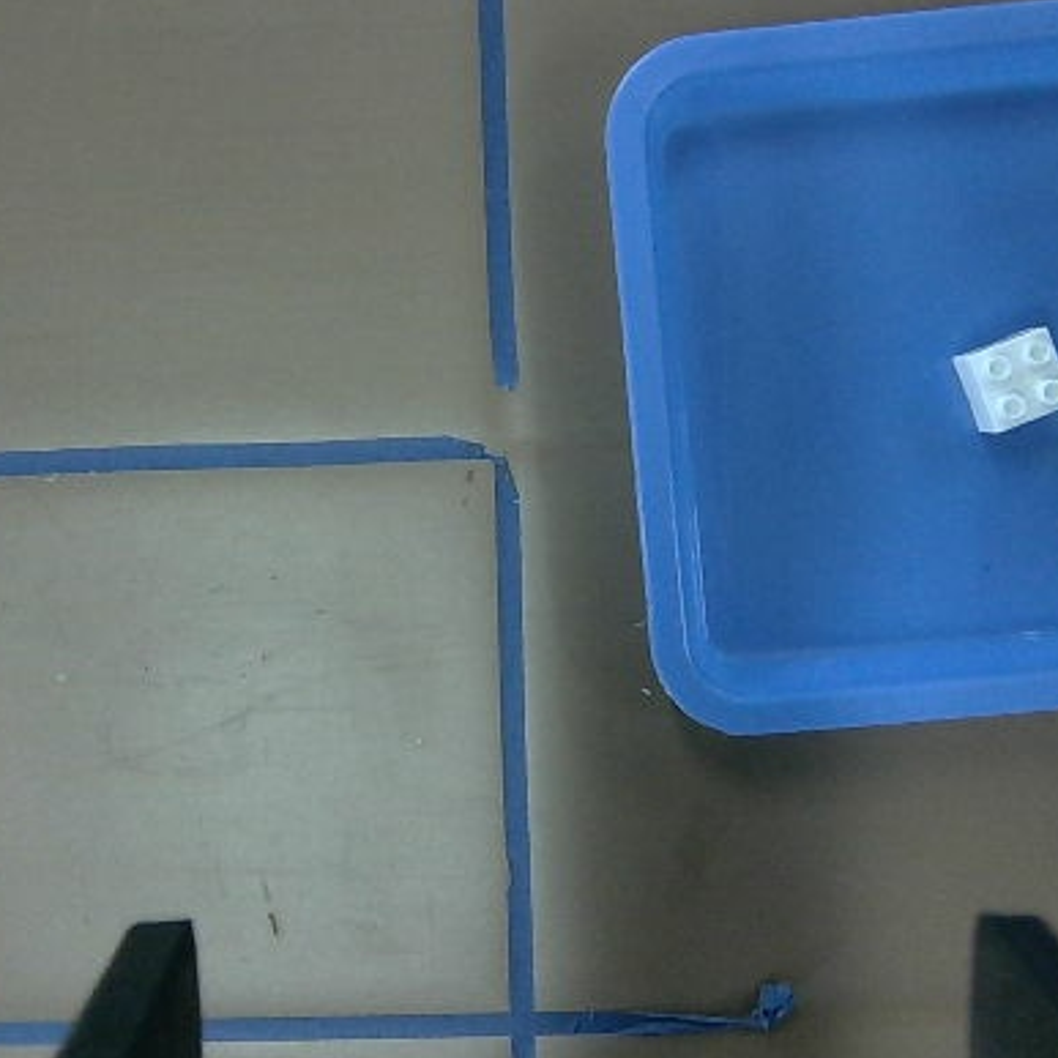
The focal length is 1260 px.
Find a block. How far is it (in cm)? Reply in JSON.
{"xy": [1012, 381], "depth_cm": 48.6}
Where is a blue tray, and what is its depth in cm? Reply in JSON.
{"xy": [859, 198], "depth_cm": 50.3}
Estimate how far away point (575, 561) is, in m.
0.515
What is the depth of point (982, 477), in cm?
50.8
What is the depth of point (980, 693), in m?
0.483
